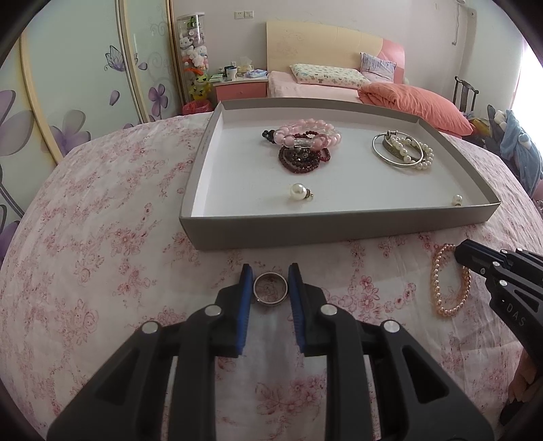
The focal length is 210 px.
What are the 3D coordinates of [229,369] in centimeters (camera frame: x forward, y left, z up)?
(9.0, 2.2, -8.0)

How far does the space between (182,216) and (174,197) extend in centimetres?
6.9

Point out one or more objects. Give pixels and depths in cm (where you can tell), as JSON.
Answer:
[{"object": "dark red bracelet", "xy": [300, 159]}, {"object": "grey tray", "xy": [333, 222], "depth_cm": 12.0}, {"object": "pink bead bracelet", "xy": [305, 134]}, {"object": "orange quilt", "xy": [414, 102], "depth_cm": 78.8}, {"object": "silver ring", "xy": [270, 287]}, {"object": "pink floral cloth", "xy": [102, 237], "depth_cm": 14.2}]

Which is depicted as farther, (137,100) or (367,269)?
(137,100)

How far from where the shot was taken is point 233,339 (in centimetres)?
6.6

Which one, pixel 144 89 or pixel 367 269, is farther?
pixel 144 89

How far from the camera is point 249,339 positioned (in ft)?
0.333

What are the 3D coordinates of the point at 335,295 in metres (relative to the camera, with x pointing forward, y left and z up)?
(0.117, -0.039, -0.045)

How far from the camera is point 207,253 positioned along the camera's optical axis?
0.136 metres

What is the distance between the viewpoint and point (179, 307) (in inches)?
4.39

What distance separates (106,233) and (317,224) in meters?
0.178

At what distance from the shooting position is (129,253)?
0.439 ft

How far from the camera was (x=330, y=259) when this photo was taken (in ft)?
0.437

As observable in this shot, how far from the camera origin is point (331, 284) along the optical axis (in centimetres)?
12.2

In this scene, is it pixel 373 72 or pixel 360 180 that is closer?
pixel 360 180

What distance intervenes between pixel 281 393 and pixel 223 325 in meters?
0.056

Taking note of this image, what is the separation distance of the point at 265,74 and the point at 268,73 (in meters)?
0.086

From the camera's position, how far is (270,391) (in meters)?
0.082
